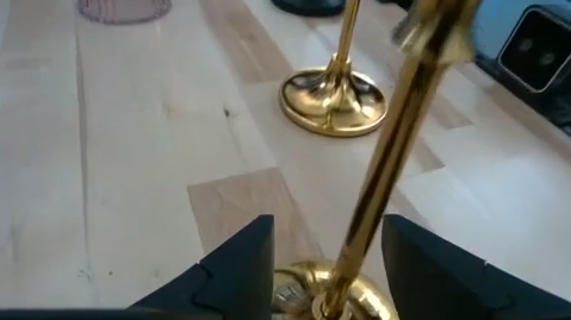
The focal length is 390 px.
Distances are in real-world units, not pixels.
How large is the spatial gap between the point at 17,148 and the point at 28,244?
0.204ft

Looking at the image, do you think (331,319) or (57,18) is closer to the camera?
(331,319)

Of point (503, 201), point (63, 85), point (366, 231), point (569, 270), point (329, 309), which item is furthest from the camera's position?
point (63, 85)

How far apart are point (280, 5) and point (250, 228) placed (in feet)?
0.952

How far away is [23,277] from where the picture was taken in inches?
5.90

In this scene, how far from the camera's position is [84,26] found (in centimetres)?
29.1

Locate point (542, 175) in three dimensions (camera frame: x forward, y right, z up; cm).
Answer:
(21.8, 14.9, -0.9)

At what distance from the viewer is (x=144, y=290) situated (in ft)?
0.493

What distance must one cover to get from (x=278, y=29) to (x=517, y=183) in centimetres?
20.9

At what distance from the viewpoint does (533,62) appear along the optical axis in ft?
0.836

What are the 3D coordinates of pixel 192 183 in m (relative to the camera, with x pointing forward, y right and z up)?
(0.191, -0.045, -0.012)

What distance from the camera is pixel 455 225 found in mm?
187

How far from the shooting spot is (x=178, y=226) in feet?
0.566

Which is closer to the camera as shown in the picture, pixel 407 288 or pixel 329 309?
pixel 407 288

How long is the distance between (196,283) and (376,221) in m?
0.039

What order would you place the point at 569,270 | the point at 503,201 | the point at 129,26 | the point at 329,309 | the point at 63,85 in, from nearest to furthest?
the point at 329,309 < the point at 569,270 < the point at 503,201 < the point at 63,85 < the point at 129,26

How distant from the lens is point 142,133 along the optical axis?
8.37 inches

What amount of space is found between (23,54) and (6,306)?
0.184 m

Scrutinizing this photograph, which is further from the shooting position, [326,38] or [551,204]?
[326,38]

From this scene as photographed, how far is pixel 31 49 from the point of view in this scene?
0.860 feet

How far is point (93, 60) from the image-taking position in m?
0.260

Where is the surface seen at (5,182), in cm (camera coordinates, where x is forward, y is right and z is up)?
(18.1, -13.0, -1.1)

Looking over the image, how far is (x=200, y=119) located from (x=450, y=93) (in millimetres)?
173
